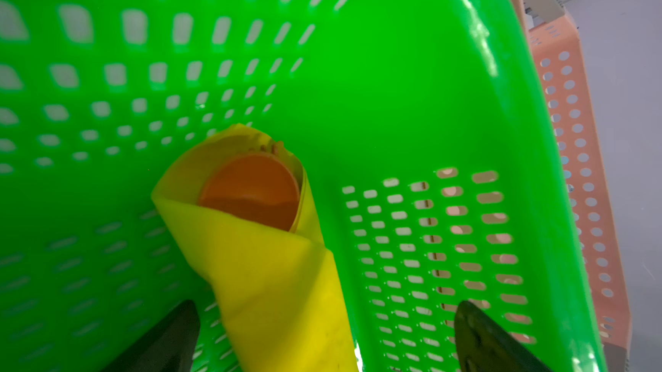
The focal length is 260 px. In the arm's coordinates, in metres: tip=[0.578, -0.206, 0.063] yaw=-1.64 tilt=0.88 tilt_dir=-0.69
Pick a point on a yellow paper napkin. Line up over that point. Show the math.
Yellow paper napkin: pixel (282, 301)
Going straight down, the gripper lands at: (320, 316)
Offset right in the picture ≈ -0.017 m
Offset up in the picture ≈ 0.008 m
Picture right, in the arm's axes = (cos(yaw), sin(yaw)) = (cos(-1.64), sin(-1.64)) = (-0.069, -0.998)
Picture up, in the arm's axes = (-sin(yaw), cos(yaw)) = (0.998, -0.069)
Move = offset right × picture right + offset up × picture up = -0.017 × (-0.069, -0.998) + 0.008 × (0.998, -0.069) = (0.009, 0.016) m
Target = tip + move = (0.578, -0.206) + (0.009, 0.016) = (0.587, -0.190) m
Length of the move = √(0.009² + 0.016²) = 0.018 m
Lined up before moving (within 0.02 m)? 0.018 < 0.02, so yes
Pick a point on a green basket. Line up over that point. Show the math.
Green basket: pixel (405, 83)
Going straight down, the gripper lands at: (320, 316)
Offset right in the picture ≈ 0.009 m
Offset up in the picture ≈ 0.075 m
Picture right, in the arm's axes = (cos(yaw), sin(yaw)) = (cos(-1.64), sin(-1.64)) = (-0.069, -0.998)
Picture up, in the arm's axes = (-sin(yaw), cos(yaw)) = (0.998, -0.069)
Move = offset right × picture right + offset up × picture up = 0.009 × (-0.069, -0.998) + 0.075 × (0.998, -0.069) = (0.074, -0.014) m
Target = tip + move = (0.578, -0.206) + (0.074, -0.014) = (0.652, -0.220) m
Length of the move = √(0.074² + (-0.014)²) = 0.075 m
Lined up before moving (within 0.02 m)? 0.075 ≥ 0.02, so no
